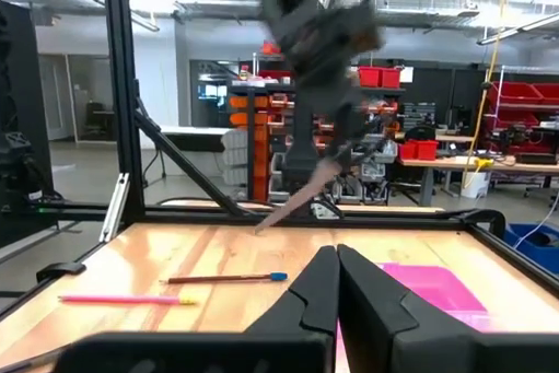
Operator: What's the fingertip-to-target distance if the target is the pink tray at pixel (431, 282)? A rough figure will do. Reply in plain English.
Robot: Straight-line range from the fingertips to the pink tray: 431 millimetres.
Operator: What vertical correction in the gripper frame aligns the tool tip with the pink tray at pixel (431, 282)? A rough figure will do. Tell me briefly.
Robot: Move the gripper 227 millimetres down.
